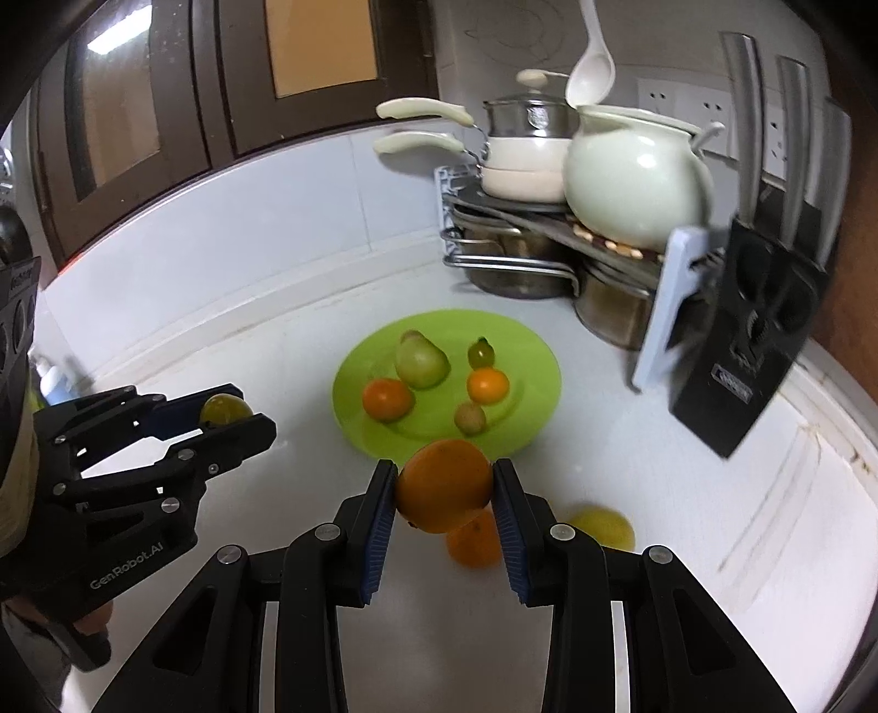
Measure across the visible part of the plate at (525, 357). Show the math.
Real span ≈ 21.7 cm
Opposite edges: (332, 391), (560, 380)
Span in pixels = sqrt((560 - 332)^2 + (391 - 380)^2) = 228 px
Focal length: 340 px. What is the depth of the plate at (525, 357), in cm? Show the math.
Distance from the camera = focal length * real span / span in pixels = 340 * 21.7 / 228 = 32.4 cm
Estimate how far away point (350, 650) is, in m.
0.160
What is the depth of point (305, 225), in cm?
44.2
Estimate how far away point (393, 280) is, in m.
0.527
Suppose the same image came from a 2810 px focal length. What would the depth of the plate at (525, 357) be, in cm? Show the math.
Distance from the camera = focal length * real span / span in pixels = 2810 * 21.7 / 228 = 267.4 cm
